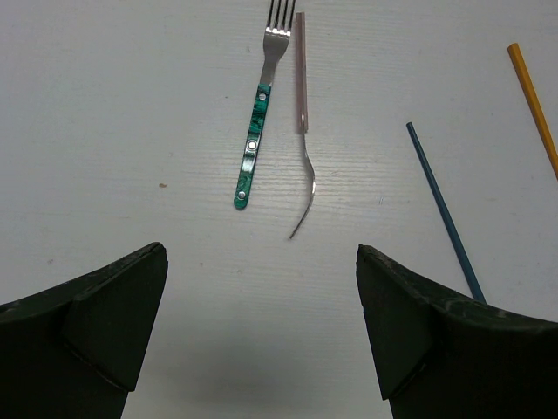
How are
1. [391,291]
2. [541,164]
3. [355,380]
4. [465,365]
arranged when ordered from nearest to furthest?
[465,365] → [391,291] → [355,380] → [541,164]

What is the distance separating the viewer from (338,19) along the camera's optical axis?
330 mm

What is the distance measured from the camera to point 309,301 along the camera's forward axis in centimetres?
30.2

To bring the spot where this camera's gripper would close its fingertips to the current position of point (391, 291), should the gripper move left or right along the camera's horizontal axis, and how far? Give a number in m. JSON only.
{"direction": "right", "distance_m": 0.041}

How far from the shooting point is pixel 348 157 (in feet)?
1.037

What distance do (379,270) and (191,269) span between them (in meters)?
0.220

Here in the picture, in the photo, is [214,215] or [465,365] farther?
[214,215]

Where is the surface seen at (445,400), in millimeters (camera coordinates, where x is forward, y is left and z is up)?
(73, -37, -40)

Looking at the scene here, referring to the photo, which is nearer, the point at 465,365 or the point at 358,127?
the point at 465,365

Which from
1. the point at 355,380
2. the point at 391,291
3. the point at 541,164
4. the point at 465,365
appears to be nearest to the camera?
the point at 465,365

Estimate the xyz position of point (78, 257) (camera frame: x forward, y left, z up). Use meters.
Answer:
(0.304, 0.173, -0.040)

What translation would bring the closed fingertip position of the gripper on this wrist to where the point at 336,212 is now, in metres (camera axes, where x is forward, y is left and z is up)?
(0.161, -0.063, 0.017)

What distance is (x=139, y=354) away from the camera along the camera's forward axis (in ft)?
0.399

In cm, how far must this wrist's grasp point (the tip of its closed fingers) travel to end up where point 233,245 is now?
16.0

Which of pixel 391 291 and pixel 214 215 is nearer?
pixel 391 291

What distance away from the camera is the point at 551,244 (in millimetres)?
309

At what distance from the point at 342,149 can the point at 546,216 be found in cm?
19.8

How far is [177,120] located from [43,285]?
19.1 centimetres

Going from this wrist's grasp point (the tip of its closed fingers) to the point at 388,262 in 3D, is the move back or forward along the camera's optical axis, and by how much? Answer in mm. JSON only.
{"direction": "back", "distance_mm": 32}

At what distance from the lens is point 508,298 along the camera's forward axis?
11.96 inches

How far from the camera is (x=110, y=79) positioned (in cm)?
32.2

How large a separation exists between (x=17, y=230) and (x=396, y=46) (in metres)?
0.393

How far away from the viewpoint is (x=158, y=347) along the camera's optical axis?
0.297 meters

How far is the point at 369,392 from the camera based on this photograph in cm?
29.5

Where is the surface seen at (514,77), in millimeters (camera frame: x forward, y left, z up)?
(326, -234, 131)

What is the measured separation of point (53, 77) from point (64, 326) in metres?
0.330
